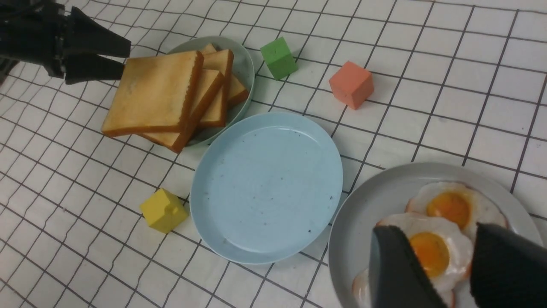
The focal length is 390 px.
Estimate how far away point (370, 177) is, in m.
0.41
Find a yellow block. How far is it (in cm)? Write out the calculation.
Pixel: (164, 212)
Endpoints: (147, 224), (178, 199)
Size in the image = √((178 - 147)² + (224 - 199)²) = 40 px
Physical size ≈ 4.6 cm
Depth = focal length × physical size / size in the image = 390 × 4.6 / 40 = 44.8 cm
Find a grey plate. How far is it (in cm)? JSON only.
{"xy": [378, 200], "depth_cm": 40.9}
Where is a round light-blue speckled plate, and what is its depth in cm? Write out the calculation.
Pixel: (266, 186)
Endpoints: (208, 245), (324, 130)
Size in the image = √((324 - 208)² + (245 - 130)²) = 163 px
Physical size ≈ 18.7 cm
Depth = focal length × physical size / size in the image = 390 × 18.7 / 163 = 44.7 cm
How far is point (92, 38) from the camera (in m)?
0.46
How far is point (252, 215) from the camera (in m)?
0.45
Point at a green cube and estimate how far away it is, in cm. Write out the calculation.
Pixel: (276, 54)
Endpoints: (270, 42), (287, 75)
Size in the image = √((287 - 270)² + (75 - 42)²) = 37 px
Physical size ≈ 4.8 cm
Depth = focal length × physical size / size in the image = 390 × 4.8 / 37 = 50.6 cm
